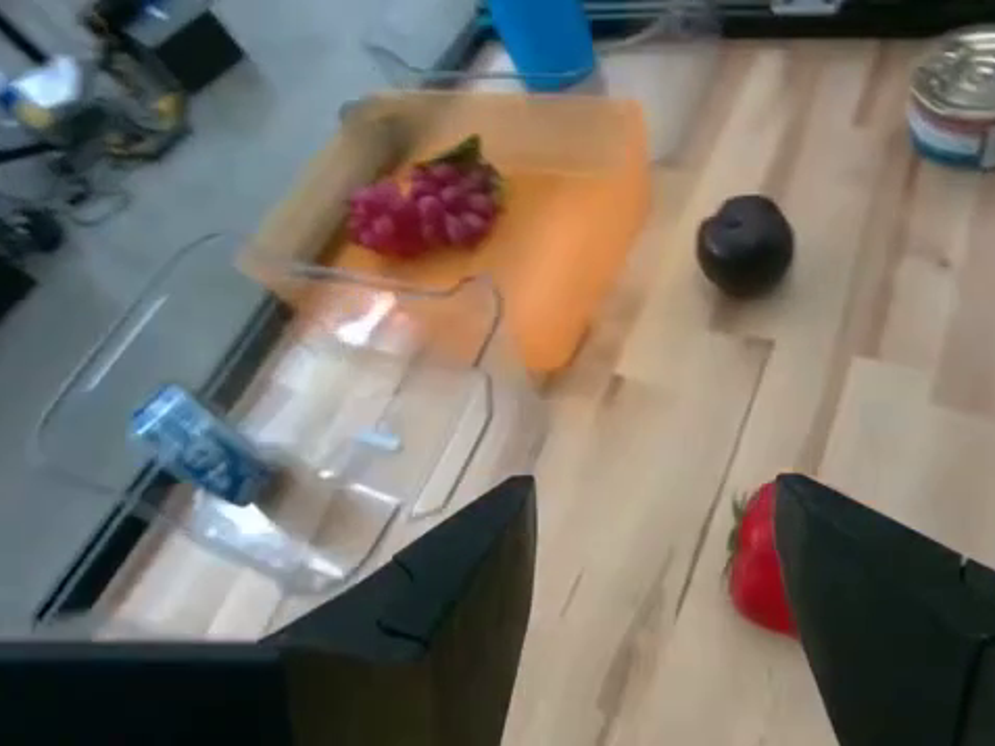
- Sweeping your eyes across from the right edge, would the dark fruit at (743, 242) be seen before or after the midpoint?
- before
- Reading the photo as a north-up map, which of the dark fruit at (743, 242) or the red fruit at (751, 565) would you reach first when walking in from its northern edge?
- the dark fruit
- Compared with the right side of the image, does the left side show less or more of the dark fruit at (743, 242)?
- less
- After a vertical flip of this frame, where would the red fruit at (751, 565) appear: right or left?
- right
